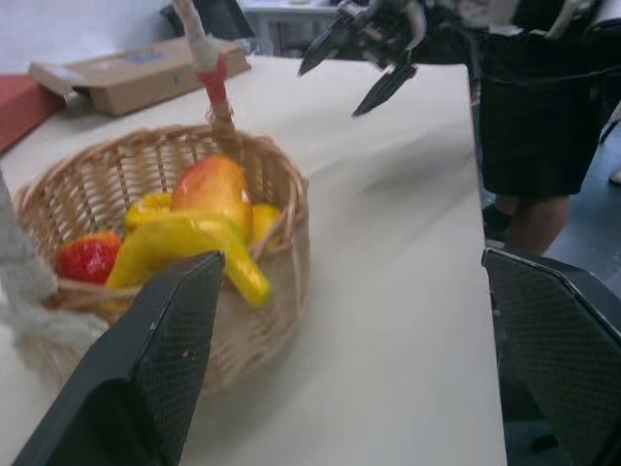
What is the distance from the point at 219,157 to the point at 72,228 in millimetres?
124

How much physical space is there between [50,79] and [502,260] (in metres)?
0.765

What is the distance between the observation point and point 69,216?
0.934ft

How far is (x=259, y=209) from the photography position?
0.296 m

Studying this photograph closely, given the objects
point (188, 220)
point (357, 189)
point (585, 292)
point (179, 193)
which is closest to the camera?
point (585, 292)

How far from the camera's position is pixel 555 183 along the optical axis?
0.848 metres

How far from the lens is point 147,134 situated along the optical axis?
30.5 centimetres

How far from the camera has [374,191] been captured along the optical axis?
0.418 metres

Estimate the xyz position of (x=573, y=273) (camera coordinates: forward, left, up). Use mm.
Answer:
(73, -51, -7)

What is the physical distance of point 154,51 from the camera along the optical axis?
0.755 meters

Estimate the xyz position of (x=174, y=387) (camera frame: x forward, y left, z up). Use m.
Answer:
(0.067, 0.024, -0.027)

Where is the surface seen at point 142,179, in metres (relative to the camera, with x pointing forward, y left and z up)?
(0.317, 0.139, 0.046)

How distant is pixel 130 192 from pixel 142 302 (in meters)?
0.279

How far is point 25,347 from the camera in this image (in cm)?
17.0

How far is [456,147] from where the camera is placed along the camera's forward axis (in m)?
0.509

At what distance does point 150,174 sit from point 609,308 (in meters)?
0.320

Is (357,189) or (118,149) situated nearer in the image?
(118,149)

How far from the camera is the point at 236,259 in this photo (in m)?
0.189

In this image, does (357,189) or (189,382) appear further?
(357,189)

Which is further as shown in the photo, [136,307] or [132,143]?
[132,143]

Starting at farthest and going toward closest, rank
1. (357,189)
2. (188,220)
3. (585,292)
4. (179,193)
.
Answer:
(357,189) → (179,193) → (188,220) → (585,292)

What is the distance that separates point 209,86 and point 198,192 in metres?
0.076

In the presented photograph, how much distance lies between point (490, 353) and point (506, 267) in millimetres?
204
